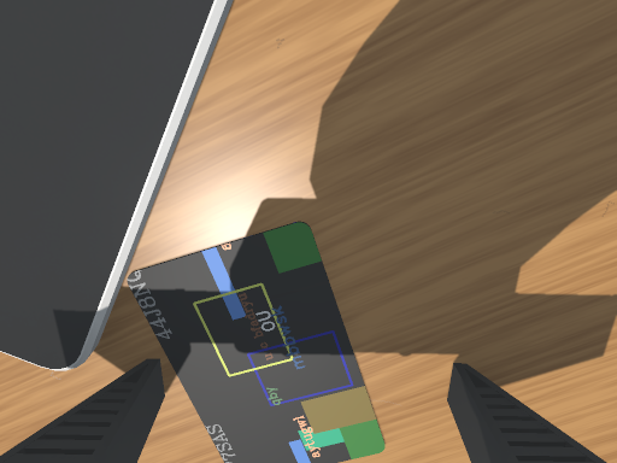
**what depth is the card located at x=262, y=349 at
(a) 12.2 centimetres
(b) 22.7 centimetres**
(a) 12.2 centimetres

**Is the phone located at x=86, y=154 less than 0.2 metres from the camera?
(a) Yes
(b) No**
(a) Yes

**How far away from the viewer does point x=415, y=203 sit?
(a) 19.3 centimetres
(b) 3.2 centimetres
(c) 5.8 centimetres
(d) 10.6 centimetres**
(d) 10.6 centimetres

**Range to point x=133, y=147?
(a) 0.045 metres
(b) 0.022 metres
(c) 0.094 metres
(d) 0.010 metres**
(c) 0.094 metres

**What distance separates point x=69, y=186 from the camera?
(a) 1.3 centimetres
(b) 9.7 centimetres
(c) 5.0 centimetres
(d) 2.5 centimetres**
(b) 9.7 centimetres

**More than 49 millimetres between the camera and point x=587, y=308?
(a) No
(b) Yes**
(b) Yes

